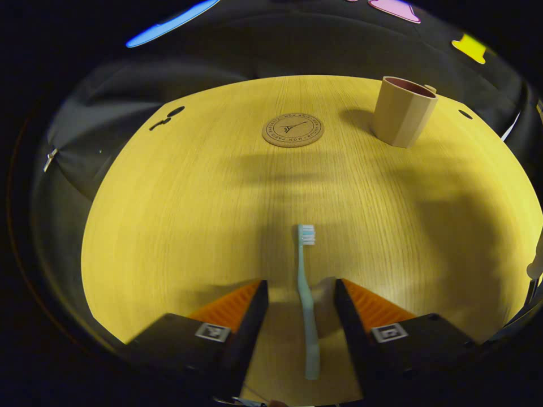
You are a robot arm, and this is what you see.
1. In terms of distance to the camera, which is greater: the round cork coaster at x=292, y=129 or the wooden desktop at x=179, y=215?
the round cork coaster
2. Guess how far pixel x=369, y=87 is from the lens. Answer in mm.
about 288 mm
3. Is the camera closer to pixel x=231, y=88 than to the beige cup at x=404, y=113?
nope
